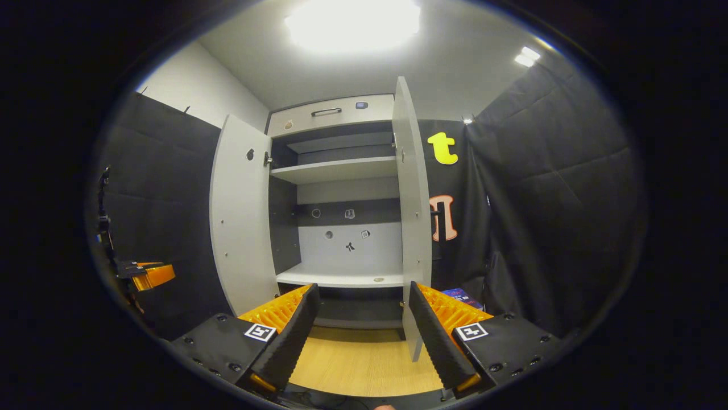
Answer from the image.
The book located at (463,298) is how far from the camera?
26.8 cm
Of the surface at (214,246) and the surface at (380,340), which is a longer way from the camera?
the surface at (380,340)
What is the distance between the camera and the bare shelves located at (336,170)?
27.2 cm
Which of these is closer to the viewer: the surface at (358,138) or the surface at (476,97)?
the surface at (358,138)
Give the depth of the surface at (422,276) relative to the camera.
12.0 cm
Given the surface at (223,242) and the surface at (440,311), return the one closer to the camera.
the surface at (440,311)
